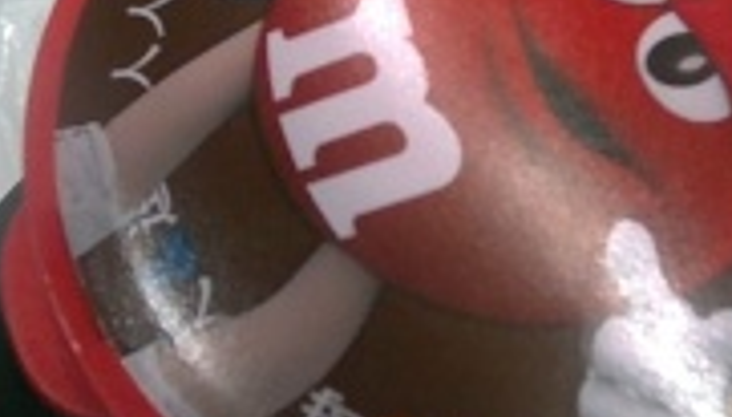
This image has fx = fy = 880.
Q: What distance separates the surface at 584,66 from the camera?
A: I'd say 0.055 m.
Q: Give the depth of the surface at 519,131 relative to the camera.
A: Looks like 0.054 m.
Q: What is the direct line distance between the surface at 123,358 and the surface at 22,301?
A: Straight line: 0.013 m.
